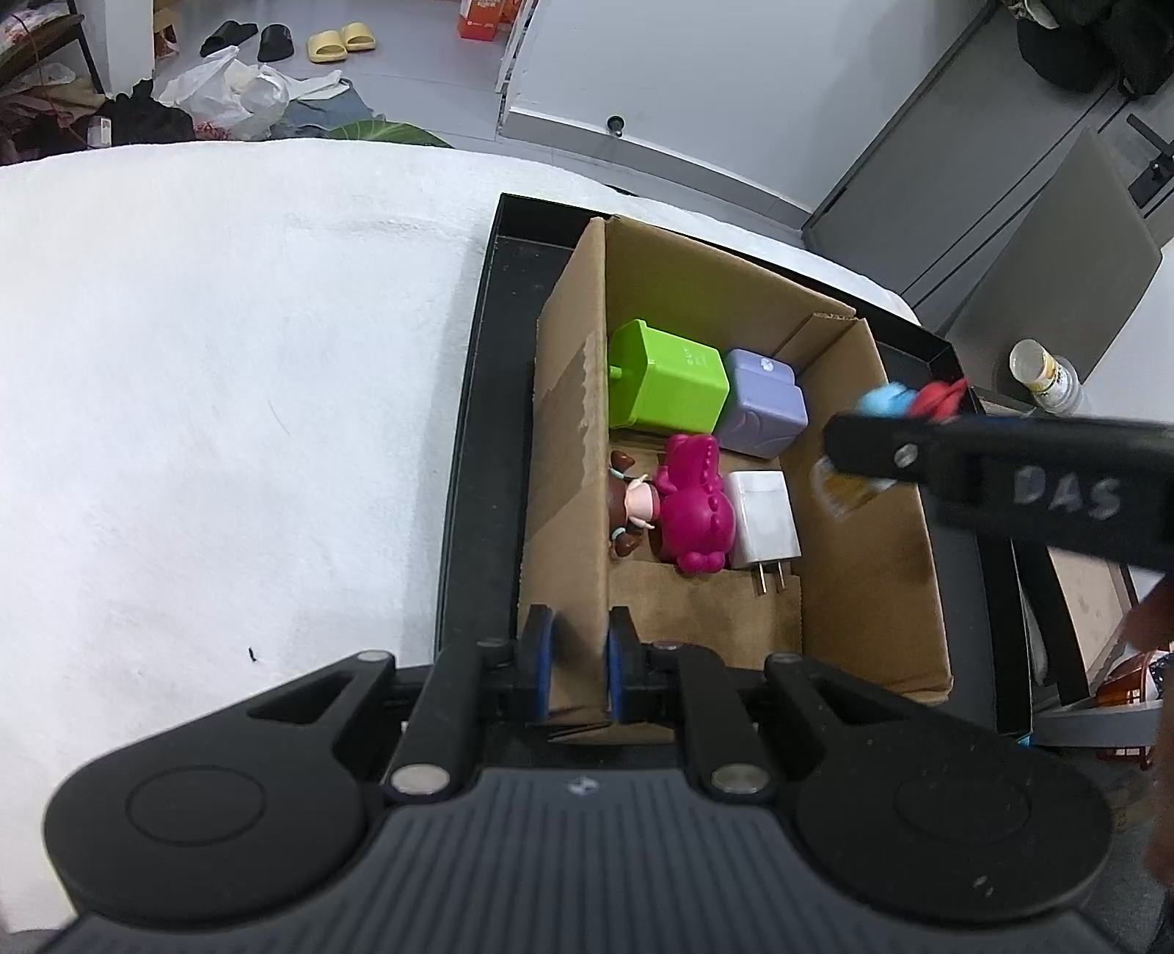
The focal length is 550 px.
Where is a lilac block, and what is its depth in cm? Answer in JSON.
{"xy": [764, 408], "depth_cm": 27.1}
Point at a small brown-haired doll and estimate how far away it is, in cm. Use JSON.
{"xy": [632, 507], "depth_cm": 24.5}
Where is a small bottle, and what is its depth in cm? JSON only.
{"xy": [1043, 371], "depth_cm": 52.6}
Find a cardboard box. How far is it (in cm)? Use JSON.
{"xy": [874, 588], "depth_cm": 22.9}
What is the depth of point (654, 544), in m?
0.262
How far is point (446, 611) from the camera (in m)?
0.219
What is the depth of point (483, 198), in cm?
34.5
